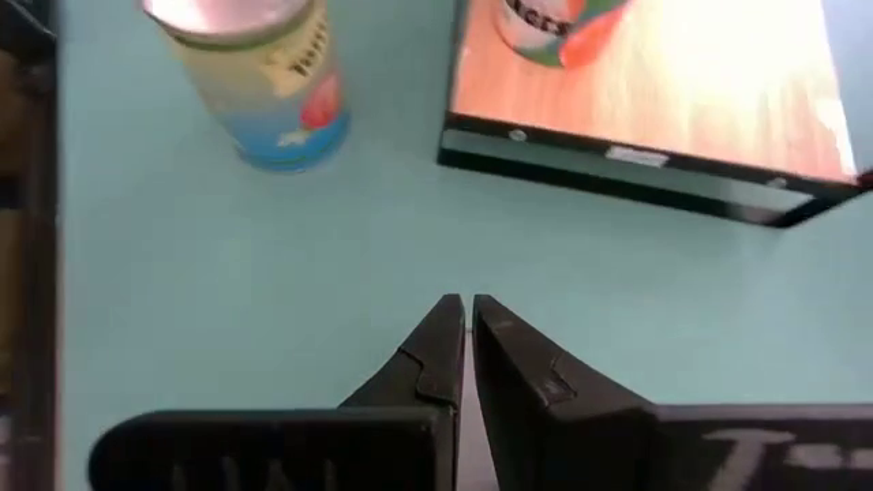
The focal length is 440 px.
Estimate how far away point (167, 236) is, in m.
0.237
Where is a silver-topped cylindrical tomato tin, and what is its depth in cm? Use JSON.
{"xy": [253, 45], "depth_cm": 15.9}
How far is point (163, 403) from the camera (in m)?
0.209
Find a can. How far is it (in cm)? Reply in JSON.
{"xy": [555, 32], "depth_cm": 20.1}
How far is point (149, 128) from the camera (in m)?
0.259
